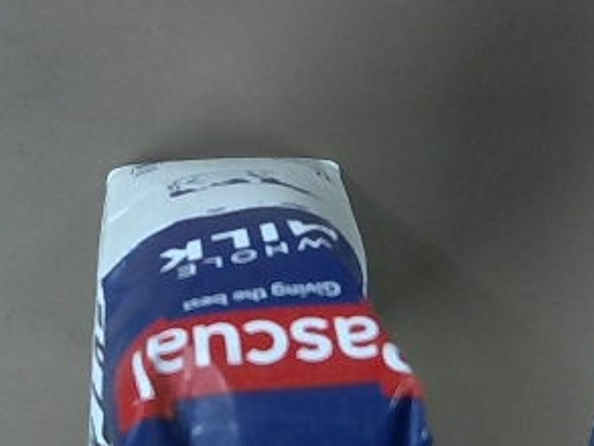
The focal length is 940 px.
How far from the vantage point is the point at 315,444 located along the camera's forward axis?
0.465ft

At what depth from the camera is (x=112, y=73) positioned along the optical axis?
11.50 inches

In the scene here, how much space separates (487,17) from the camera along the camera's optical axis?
11.84 inches

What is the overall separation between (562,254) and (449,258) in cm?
3.8

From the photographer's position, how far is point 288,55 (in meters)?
0.297

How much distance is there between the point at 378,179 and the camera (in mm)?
313

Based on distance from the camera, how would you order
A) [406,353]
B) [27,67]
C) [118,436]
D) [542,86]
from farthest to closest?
[406,353]
[542,86]
[27,67]
[118,436]

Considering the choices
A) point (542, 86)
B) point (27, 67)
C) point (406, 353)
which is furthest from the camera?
point (406, 353)

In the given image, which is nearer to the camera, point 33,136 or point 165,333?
point 165,333

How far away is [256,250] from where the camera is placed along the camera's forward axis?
17.3cm

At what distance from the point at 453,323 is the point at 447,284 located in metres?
0.015

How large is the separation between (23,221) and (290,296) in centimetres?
17.2

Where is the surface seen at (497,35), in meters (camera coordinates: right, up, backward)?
(0.062, 0.058, -0.303)

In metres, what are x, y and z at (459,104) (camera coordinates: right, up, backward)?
(0.051, 0.038, -0.308)

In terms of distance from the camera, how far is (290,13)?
0.293 meters

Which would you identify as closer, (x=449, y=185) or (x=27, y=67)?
(x=27, y=67)

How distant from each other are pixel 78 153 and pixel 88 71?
0.087ft

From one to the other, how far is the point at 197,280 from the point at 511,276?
0.187 meters

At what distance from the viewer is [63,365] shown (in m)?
0.321

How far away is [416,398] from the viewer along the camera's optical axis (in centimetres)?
14.7

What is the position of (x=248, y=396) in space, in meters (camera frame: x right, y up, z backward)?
(-0.007, -0.026, -0.143)

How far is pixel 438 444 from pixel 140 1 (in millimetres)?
188

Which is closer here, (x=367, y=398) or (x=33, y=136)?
(x=367, y=398)
